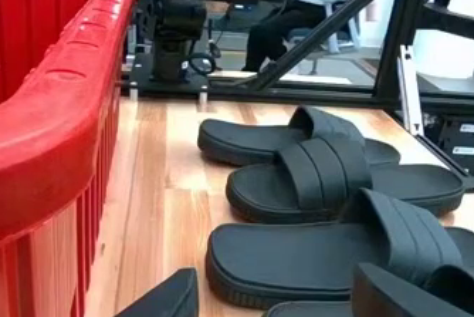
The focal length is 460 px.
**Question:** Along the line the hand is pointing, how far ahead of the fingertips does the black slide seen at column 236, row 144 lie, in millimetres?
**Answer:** 420 millimetres

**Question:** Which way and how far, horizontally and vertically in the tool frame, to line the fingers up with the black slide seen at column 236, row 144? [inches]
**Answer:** Left: 0.5 inches, then down: 2.2 inches

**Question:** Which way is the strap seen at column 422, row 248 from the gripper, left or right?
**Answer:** Right

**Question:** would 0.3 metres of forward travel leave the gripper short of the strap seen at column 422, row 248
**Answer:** No

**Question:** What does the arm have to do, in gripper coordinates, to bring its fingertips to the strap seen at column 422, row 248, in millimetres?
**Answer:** Right: 126 millimetres, then down: 88 millimetres, then forward: 213 millimetres

